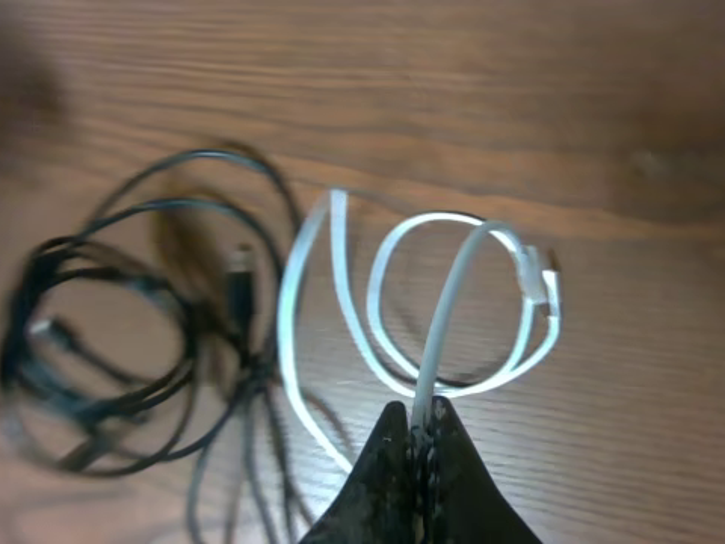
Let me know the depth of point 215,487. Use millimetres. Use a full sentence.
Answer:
The range from the camera to point 215,487 is 296 mm.
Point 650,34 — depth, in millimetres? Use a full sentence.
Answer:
Measured from the camera, point 650,34 is 235 mm away.
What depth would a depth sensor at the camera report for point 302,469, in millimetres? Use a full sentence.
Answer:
The scene depth at point 302,469 is 279 mm.
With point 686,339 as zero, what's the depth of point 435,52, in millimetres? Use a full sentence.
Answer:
Measured from the camera, point 435,52 sits behind point 686,339 by 46 mm.
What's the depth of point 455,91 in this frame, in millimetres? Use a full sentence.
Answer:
In camera coordinates, point 455,91 has a depth of 265 mm.
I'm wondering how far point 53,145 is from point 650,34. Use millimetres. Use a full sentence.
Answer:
The straight-line distance between point 650,34 and point 53,145 is 373 mm.
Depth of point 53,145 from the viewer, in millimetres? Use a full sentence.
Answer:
The distance from the camera to point 53,145 is 347 mm.
